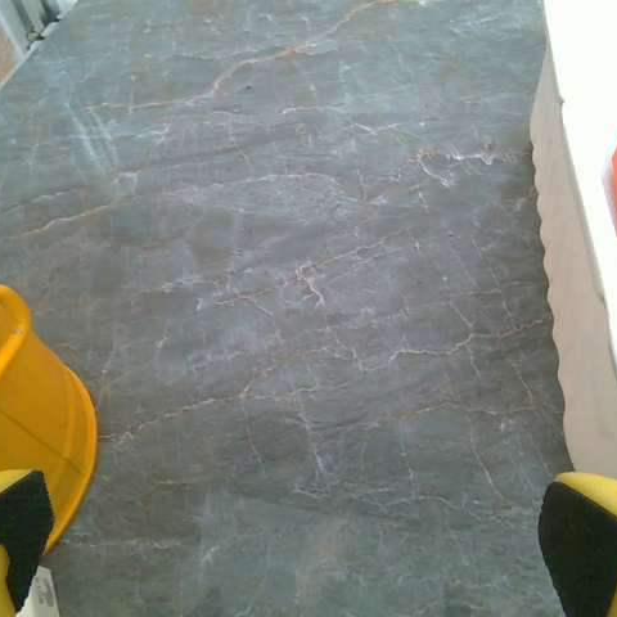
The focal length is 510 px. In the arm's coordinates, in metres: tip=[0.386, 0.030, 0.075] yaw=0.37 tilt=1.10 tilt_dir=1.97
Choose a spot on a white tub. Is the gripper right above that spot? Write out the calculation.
White tub: at (572, 386)
Spot straight below the gripper: (312, 565)
Gap right in the image ≈ 0.077 m
Gap up in the image ≈ 0.040 m
Image right, in the arm's axes = (cos(yaw), sin(yaw)) = (cos(0.37), sin(0.37)) = (0.932, 0.362)
Image up, in the arm's axes = (-sin(yaw), cos(yaw)) = (-0.362, 0.932)
Move = gap right × image right + gap up × image up = 0.077 × (0.932, 0.362) + 0.040 × (-0.362, 0.932) = (0.057, 0.065) m
Target = tip + move = (0.386, 0.030) + (0.057, 0.065) = (0.443, 0.095) m
Length of the move = √(0.057² + 0.065²) = 0.086 m
Lined up (within 0.02 m)? 0.086 ≥ 0.02, so no
